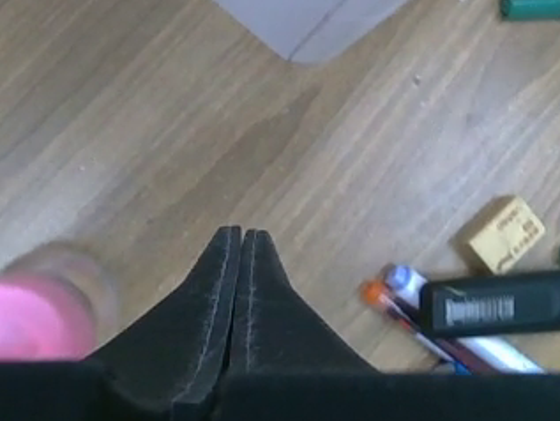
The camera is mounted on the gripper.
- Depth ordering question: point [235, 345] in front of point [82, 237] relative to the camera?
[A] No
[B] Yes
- B
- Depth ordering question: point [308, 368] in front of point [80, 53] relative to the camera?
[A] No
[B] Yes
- B
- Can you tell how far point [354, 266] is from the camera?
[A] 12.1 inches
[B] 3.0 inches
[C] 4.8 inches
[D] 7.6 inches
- A
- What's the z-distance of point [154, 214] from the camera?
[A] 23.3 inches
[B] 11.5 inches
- B
